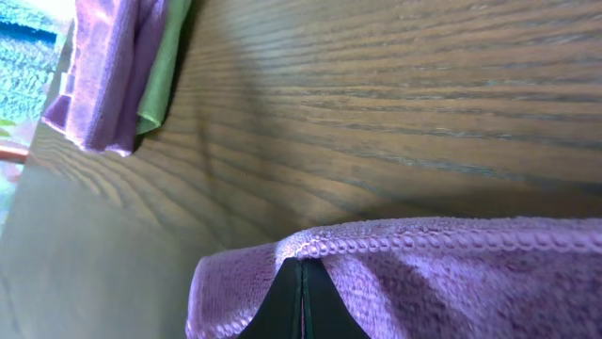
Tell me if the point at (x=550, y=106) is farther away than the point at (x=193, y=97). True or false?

False.

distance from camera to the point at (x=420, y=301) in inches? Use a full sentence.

Measured from the camera, the point at (x=420, y=301) is 3.8 inches away.

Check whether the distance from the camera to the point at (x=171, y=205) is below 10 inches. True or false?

True.

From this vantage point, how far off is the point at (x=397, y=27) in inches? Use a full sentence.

The picture puts the point at (x=397, y=27) at a depth of 5.1 inches.

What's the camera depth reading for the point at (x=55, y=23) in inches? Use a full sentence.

The depth of the point at (x=55, y=23) is 30.2 inches.

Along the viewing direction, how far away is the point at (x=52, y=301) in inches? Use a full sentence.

In camera coordinates, the point at (x=52, y=301) has a depth of 12.6 inches.

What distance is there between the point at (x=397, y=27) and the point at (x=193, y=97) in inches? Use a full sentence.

The straight-line distance between the point at (x=397, y=27) and the point at (x=193, y=97) is 6.1 inches.

